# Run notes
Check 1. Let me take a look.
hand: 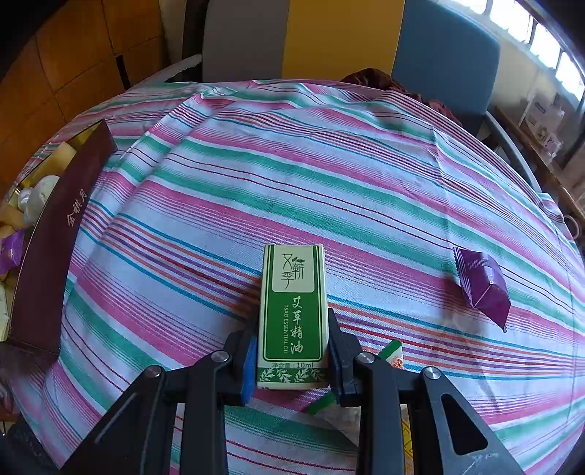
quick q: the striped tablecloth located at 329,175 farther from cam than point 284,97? no
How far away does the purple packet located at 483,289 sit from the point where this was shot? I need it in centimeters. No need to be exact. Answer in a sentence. The camera's distance to the purple packet located at 483,289 comes out to 11 cm.
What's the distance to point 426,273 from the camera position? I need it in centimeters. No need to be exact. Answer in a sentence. From the lens, point 426,273 is about 15 cm away.
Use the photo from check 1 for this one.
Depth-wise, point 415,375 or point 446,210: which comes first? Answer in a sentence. Of point 415,375 and point 446,210, the shallower in depth is point 415,375.
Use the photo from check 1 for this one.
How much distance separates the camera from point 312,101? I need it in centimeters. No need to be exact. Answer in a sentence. Looking through the camera, point 312,101 is about 25 cm away.
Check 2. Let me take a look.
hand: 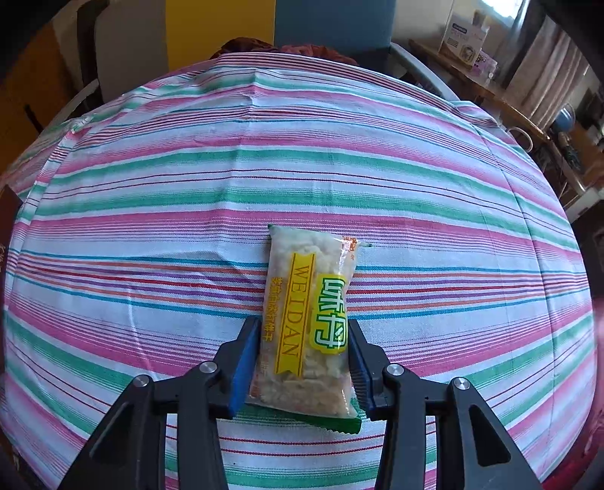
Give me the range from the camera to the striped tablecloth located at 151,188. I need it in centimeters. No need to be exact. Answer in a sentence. Relative to the camera, the striped tablecloth located at 151,188 sits at a depth of 16 cm.
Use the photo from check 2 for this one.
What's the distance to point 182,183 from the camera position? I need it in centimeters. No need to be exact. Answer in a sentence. As far as I can tell, point 182,183 is 16 cm from the camera.
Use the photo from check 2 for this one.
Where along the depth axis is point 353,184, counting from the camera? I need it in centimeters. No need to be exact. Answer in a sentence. Looking through the camera, point 353,184 is about 17 cm away.
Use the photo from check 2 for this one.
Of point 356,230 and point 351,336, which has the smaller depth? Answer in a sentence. Comparing point 356,230 and point 351,336, the smaller distance from the camera belongs to point 351,336.
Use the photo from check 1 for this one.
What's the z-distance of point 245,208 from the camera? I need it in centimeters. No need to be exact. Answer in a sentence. Relative to the camera, point 245,208 sits at a depth of 16 cm.
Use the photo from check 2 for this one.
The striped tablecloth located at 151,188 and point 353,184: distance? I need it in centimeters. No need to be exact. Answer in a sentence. The actual distance between the striped tablecloth located at 151,188 and point 353,184 is close to 16 cm.
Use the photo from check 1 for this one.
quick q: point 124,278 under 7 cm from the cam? no
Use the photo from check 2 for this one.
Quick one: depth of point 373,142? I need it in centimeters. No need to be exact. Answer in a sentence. Point 373,142 lies at roughly 19 cm from the camera.
